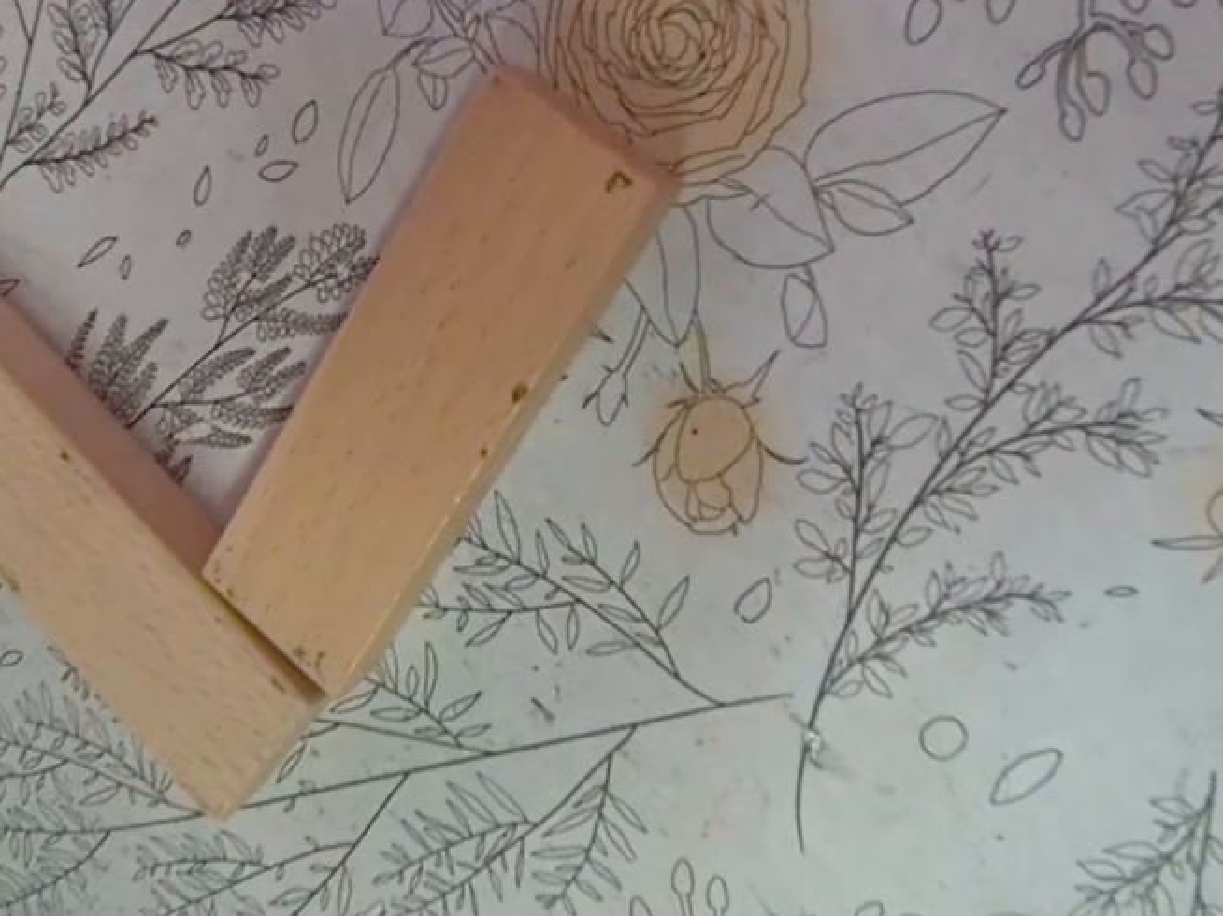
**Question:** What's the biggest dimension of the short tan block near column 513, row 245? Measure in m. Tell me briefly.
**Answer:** 0.090 metres or so.

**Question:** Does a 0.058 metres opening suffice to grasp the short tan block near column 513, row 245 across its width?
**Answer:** yes

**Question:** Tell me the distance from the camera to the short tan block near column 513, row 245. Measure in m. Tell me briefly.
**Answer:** It's 0.176 metres away.

